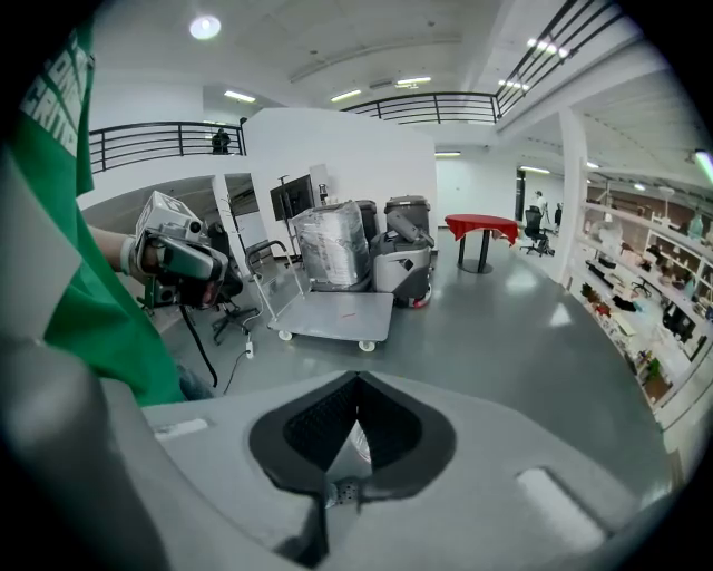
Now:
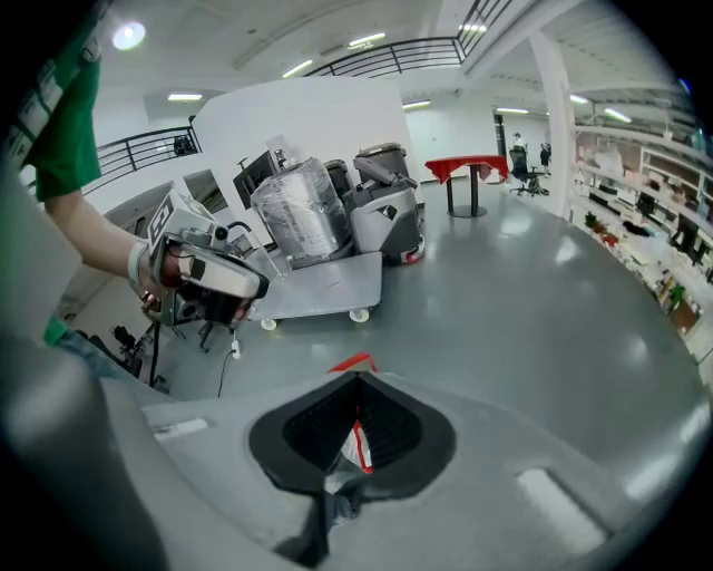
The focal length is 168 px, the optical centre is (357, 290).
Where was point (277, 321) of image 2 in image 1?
[293, 335]
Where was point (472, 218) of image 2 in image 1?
[479, 274]
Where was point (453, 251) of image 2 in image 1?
[455, 303]
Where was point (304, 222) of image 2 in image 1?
[333, 254]
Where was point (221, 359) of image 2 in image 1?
[233, 356]
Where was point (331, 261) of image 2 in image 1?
[349, 292]
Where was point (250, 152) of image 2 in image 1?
[292, 171]
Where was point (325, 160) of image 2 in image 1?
[359, 198]
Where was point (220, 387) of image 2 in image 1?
[228, 383]
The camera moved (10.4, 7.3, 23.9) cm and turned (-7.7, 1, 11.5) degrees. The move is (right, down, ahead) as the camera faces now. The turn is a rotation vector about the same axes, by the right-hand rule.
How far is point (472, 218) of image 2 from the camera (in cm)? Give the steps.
Same point in image 1: (479, 274)
Lens distortion: too large to triangulate
Depth by eye ≈ 182.1 cm
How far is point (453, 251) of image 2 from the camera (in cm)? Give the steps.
Same point in image 1: (455, 303)
Lens distortion: too large to triangulate
Depth by eye ≈ 139.0 cm
